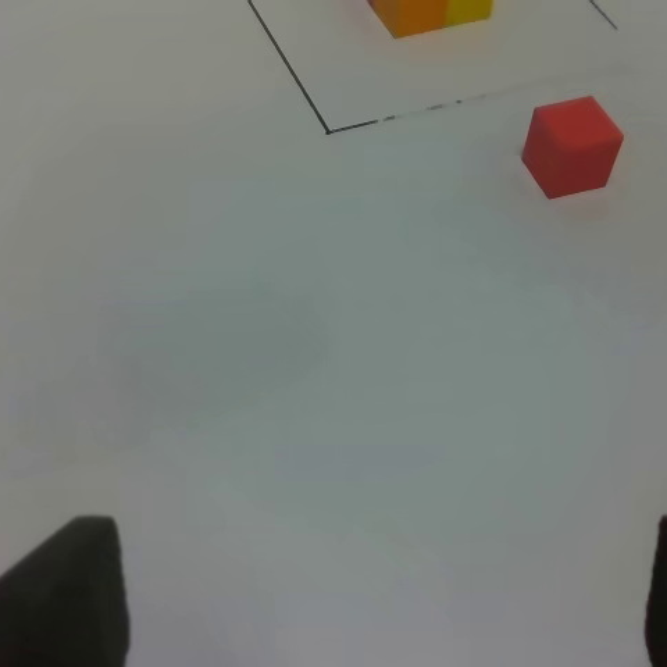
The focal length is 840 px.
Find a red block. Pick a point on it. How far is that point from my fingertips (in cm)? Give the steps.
Where the fingertips would meet: pixel (394, 544), depth ≈ 12.4 cm
Red block: pixel (573, 146), depth ≈ 47.7 cm
Forward = object depth − fingertip depth = 47.7 − 12.4 = 35.3 cm
Right of the fingertips ≈ 11.0 cm
Down from the fingertips ≈ -13.8 cm
Distance = √(forward² + right² + down²) = √(35.3² + 11.0² + (-13.8)²) = 39.5 cm
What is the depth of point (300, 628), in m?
0.35
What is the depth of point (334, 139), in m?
0.53
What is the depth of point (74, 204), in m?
0.49
